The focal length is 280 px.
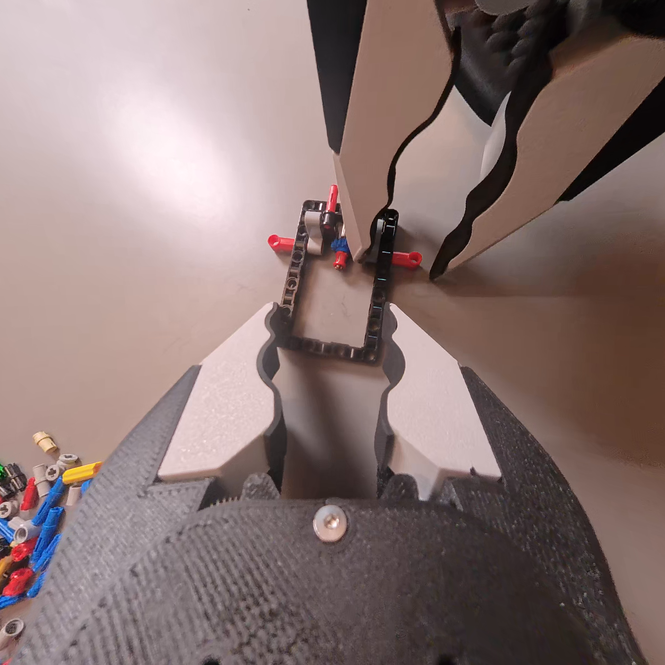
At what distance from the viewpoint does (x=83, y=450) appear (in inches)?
5.96

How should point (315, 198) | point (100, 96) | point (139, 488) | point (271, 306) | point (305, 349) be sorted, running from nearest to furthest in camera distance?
1. point (139, 488)
2. point (271, 306)
3. point (305, 349)
4. point (315, 198)
5. point (100, 96)

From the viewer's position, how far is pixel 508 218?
10.4 centimetres

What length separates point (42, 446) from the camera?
148 mm

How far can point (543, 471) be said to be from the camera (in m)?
0.063

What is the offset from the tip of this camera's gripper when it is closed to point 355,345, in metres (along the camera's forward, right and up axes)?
(0.001, 0.012, -0.022)

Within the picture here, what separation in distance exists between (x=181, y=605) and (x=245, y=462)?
0.026m

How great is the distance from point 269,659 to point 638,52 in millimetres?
134

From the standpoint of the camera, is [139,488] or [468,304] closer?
[139,488]

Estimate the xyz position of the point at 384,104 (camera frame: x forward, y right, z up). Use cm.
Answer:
(8.0, 1.5, 6.5)

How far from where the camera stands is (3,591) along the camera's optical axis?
132 millimetres

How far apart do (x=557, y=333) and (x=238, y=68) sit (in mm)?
276

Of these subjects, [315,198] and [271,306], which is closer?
[271,306]

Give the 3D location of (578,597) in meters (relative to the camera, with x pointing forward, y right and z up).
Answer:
(0.045, 0.040, -0.043)

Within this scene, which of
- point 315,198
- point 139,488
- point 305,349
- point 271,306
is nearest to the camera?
point 139,488

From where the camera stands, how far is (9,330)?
0.170 meters

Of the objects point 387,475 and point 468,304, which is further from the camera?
point 468,304

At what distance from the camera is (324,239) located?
0.164 meters

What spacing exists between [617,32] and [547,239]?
113mm

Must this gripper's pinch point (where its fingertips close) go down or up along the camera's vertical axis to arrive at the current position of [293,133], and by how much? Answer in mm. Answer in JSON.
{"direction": "up", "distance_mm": 120}

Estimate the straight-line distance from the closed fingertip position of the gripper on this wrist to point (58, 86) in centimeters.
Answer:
27.9

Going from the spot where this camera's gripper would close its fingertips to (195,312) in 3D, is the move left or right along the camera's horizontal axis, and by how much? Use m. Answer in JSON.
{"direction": "left", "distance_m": 0.081}

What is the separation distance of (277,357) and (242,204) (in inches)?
4.67

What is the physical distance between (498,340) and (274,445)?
5.16 inches

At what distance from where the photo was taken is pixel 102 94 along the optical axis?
209mm

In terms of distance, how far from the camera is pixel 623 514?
0.127 m

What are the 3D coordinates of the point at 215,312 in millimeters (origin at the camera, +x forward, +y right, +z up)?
(164, -69, 12)
